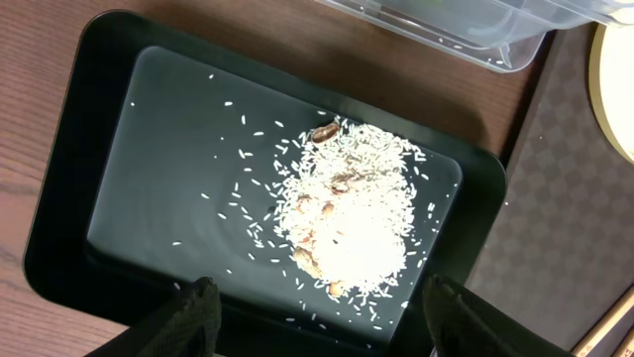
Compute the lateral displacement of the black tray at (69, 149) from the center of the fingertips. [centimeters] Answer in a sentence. I need to move sideways to line up with the black tray, and the move is 15.4 cm to the left.
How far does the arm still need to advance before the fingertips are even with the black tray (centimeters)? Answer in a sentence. Only counting the approach direction, the black tray is forward of the fingertip plane by 11.4 cm.
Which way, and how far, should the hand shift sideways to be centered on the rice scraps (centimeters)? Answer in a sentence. To be in line with the rice scraps, the fingertips should slide 2.1 cm to the right.
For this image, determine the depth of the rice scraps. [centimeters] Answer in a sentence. The z-distance from the camera to the rice scraps is 23.4 cm.
